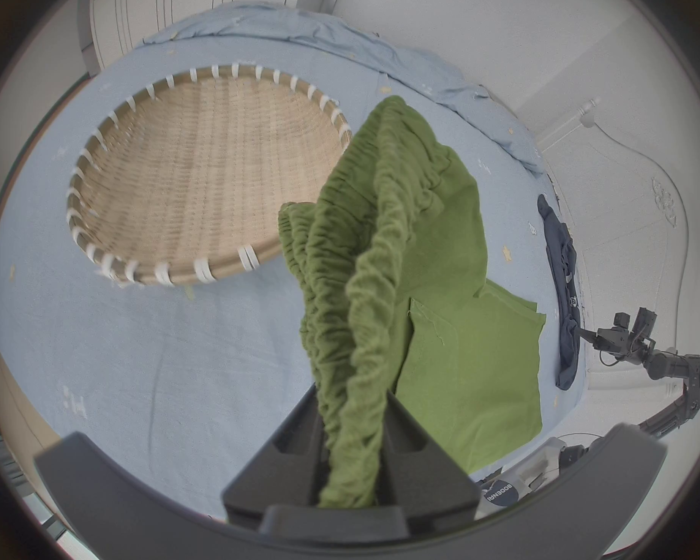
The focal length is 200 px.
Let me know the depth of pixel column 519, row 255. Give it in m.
approx. 0.356 m
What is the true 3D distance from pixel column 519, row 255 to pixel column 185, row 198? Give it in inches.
approx. 23.1 in
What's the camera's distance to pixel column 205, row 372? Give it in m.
approx. 0.144 m
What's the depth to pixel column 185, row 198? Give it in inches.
approx. 6.3 in
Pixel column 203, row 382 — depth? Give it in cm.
approx. 14.1 cm
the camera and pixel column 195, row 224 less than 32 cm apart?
yep
